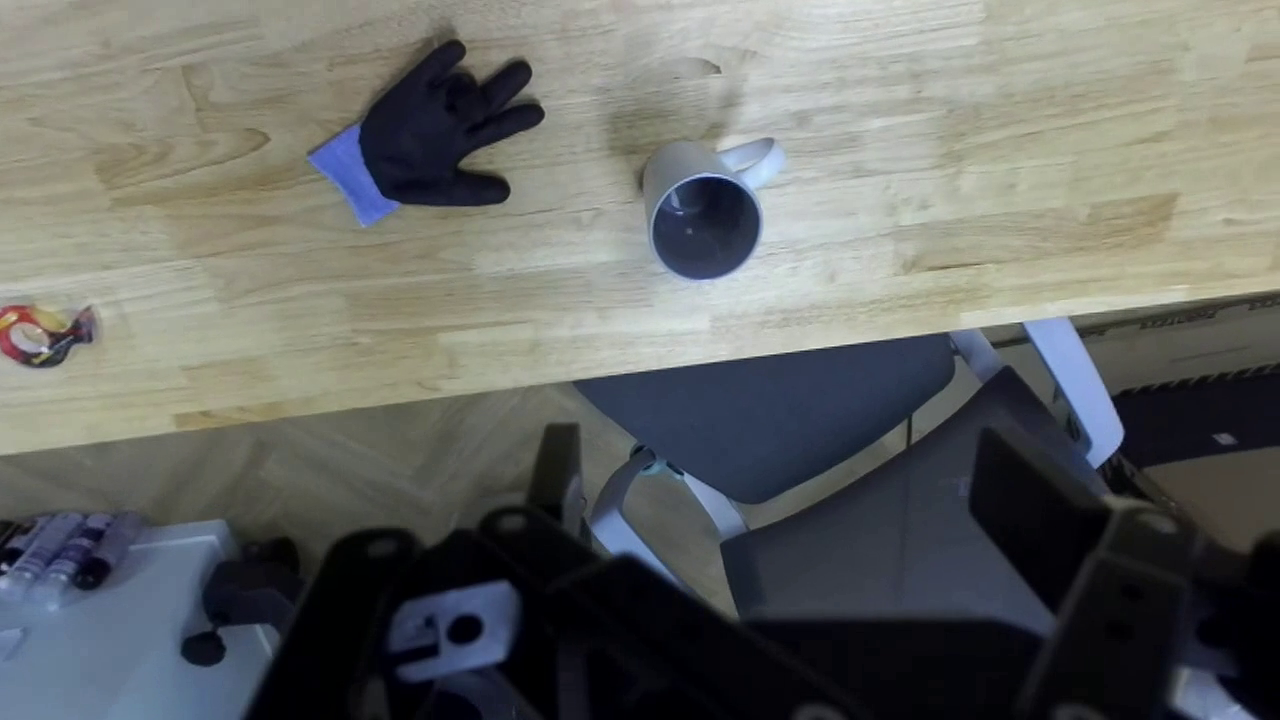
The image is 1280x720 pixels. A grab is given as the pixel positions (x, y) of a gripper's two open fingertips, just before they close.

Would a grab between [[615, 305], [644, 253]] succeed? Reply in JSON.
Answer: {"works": false, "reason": "finger_hits_object"}

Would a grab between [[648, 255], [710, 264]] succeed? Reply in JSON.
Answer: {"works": false, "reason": "finger_hits_object"}

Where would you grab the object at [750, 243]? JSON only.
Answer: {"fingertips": [[638, 196], [757, 180]]}

